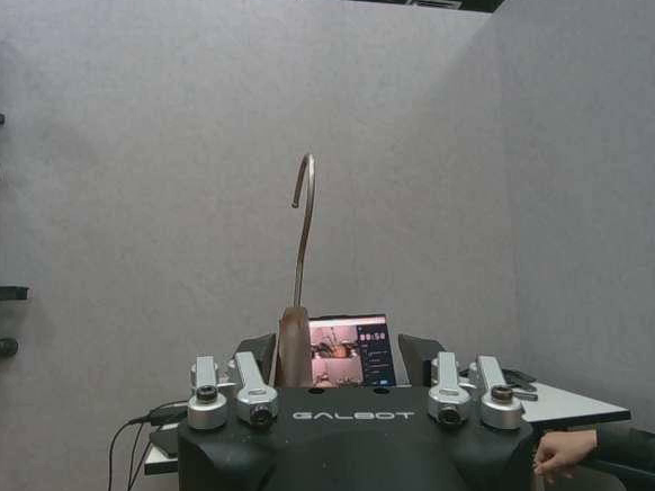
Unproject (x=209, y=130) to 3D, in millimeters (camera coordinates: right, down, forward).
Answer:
(-402, -394, 1497)

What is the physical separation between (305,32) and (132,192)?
0.84 meters

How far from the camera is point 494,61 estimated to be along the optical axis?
1.76 m

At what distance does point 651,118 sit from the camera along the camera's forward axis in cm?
113.8

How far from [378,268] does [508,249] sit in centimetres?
52.0

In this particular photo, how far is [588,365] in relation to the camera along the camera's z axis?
1344 millimetres

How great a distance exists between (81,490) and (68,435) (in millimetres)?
169

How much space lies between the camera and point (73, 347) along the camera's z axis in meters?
1.33

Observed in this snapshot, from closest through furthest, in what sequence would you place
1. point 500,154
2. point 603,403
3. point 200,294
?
1. point 603,403
2. point 200,294
3. point 500,154

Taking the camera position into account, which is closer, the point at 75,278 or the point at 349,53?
the point at 75,278

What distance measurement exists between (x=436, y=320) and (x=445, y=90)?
87.4 cm

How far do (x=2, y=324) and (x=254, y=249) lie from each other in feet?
2.61

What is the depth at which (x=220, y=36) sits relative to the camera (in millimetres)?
1539

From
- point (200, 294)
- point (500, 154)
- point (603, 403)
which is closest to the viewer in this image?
point (603, 403)

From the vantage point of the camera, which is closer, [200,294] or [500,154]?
[200,294]

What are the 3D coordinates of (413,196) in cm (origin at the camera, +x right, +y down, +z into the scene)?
(31.5, -17.9, 162.7)

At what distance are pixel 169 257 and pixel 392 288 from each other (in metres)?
0.77

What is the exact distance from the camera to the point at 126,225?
1.41 metres

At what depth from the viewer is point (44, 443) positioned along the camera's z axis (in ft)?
4.23

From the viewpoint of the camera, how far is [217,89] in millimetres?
1517

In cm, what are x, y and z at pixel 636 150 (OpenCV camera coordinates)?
(81.7, -25.2, 117.8)

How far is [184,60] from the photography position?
4.932 feet

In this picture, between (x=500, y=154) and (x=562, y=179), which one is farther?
(x=500, y=154)
